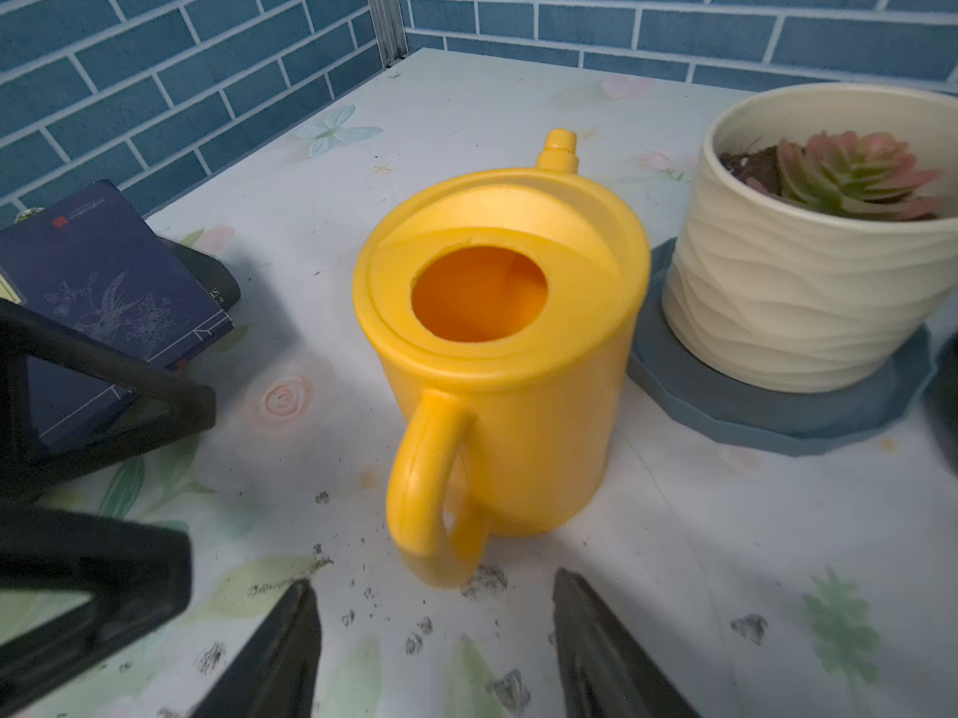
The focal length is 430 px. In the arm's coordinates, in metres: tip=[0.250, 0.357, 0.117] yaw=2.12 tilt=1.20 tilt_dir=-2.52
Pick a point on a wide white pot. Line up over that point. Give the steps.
Wide white pot: at (798, 293)
Where the gripper would land: (477, 672)
Error right in the picture ≈ 0.141 m
Error up in the picture ≈ 0.104 m
Picture right, in the arm's axes = (cos(yaw), sin(yaw)) = (cos(2.12), sin(2.12)) = (-0.522, 0.853)
Picture up, in the arm's axes = (-sin(yaw), cos(yaw)) = (-0.853, -0.522)
Move = error right * picture right + error up * picture up = 0.141 * (-0.522, 0.853) + 0.104 * (-0.853, -0.522) = (-0.162, 0.066) m
New position = tip + move = (0.250, 0.357) + (-0.162, 0.066) = (0.088, 0.423) m
Distance to move = sqrt((-0.162)^2 + 0.066^2) = 0.175 m
Lined up to begin with (within 0.02 m)? 0.175 >= 0.02, so no
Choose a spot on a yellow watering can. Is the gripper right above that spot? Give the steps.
Yellow watering can: at (502, 272)
Where the gripper would land: (477, 672)
Error right in the picture ≈ 0.027 m
Error up in the picture ≈ 0.092 m
Picture right, in the arm's axes = (cos(yaw), sin(yaw)) = (cos(2.12), sin(2.12)) = (-0.522, 0.853)
Picture up, in the arm's axes = (-sin(yaw), cos(yaw)) = (-0.853, -0.522)
Move = error right * picture right + error up * picture up = 0.027 * (-0.522, 0.853) + 0.092 * (-0.853, -0.522) = (-0.093, -0.025) m
New position = tip + move = (0.250, 0.357) + (-0.093, -0.025) = (0.157, 0.332) m
Distance to move = sqrt((-0.093)^2 + (-0.025)^2) = 0.096 m
Lined up (within 0.02 m)? 0.096 >= 0.02, so no
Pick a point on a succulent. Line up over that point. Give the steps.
Succulent: at (849, 175)
Where the gripper would land: (477, 672)
Error right in the picture ≈ 0.171 m
Error up in the picture ≈ 0.142 m
Picture right, in the arm's axes = (cos(yaw), sin(yaw)) = (cos(2.12), sin(2.12)) = (-0.522, 0.853)
Picture up, in the arm's axes = (-sin(yaw), cos(yaw)) = (-0.853, -0.522)
Move = error right * picture right + error up * picture up = 0.171 * (-0.522, 0.853) + 0.142 * (-0.853, -0.522) = (-0.210, 0.072) m
New position = tip + move = (0.250, 0.357) + (-0.210, 0.072) = (0.040, 0.429) m
Distance to move = sqrt((-0.210)^2 + 0.072^2) = 0.222 m
Lined up to begin with (within 0.02 m)? 0.222 >= 0.02, so no
